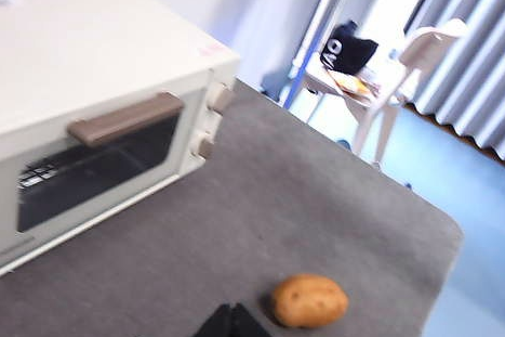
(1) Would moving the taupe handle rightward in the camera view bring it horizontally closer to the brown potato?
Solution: Yes.
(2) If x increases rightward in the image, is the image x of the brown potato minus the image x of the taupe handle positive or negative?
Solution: Positive.
